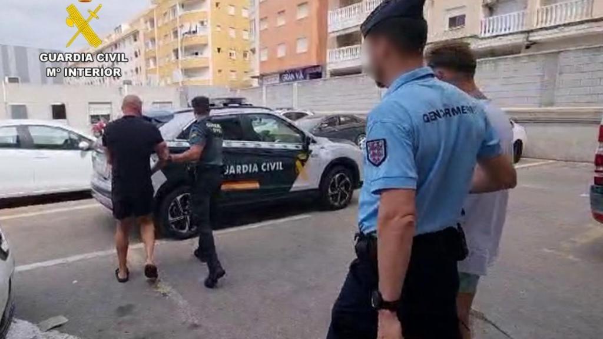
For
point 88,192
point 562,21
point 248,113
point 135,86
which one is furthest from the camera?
point 135,86

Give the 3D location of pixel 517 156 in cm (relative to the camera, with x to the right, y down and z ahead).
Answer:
(595, -37, 1177)

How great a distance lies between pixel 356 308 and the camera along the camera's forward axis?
153 centimetres

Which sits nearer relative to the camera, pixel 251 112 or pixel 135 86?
pixel 251 112

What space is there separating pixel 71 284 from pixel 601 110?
40.0 ft

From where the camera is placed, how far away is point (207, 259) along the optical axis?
3.86 meters

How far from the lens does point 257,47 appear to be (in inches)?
1356

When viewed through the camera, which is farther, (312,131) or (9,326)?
(312,131)

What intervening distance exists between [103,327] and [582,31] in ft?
55.7

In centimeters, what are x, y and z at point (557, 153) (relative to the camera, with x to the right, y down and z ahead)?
(717, -44, 1192)

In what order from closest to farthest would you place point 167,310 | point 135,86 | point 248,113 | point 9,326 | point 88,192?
point 9,326
point 167,310
point 248,113
point 88,192
point 135,86

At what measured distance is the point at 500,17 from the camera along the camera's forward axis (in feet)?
56.8

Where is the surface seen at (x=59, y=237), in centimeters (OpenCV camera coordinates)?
(-304, 85, 535)

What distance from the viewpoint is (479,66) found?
44.8 feet

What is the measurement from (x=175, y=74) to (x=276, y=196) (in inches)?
1907

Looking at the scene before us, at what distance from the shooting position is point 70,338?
9.74 feet

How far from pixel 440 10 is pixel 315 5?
10.4 metres

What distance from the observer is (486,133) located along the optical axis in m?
1.64

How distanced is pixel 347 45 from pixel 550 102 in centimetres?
1618

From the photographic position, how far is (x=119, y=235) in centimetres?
391

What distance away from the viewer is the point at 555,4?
1541 centimetres

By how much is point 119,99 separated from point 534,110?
28.5 meters

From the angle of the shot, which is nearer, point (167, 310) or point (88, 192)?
point (167, 310)
